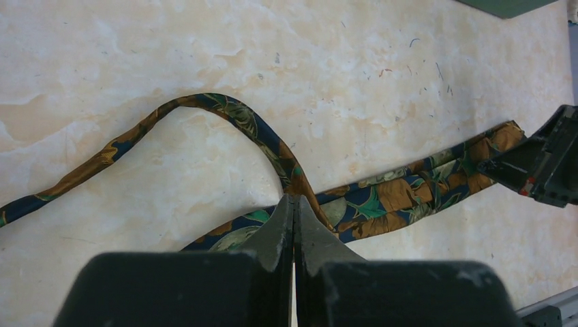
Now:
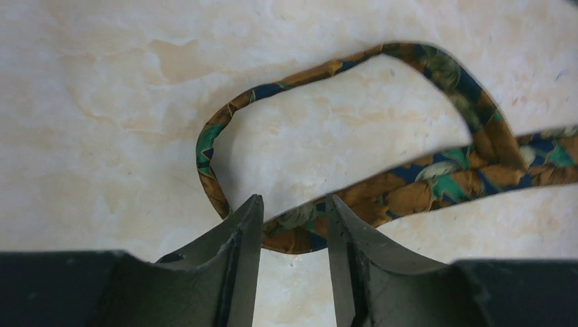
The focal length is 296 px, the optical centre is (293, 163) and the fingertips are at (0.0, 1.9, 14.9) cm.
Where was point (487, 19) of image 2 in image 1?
[336, 9]
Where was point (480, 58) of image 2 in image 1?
[339, 43]
